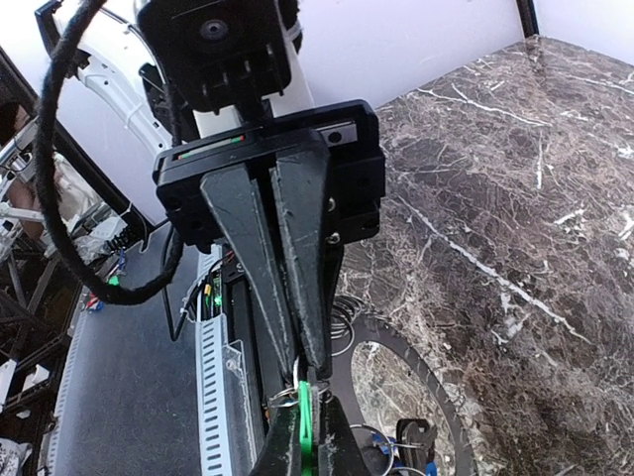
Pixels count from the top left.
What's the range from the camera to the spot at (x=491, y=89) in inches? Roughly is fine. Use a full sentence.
The estimated depth of the spot at (x=491, y=89) from the camera is 19 inches.
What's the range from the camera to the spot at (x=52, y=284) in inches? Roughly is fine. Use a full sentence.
The estimated depth of the spot at (x=52, y=284) from the camera is 119 inches.
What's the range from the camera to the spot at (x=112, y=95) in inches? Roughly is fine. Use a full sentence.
The estimated depth of the spot at (x=112, y=95) from the camera is 14 inches.
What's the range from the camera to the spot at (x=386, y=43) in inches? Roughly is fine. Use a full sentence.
The estimated depth of the spot at (x=386, y=43) from the camera is 23 inches.
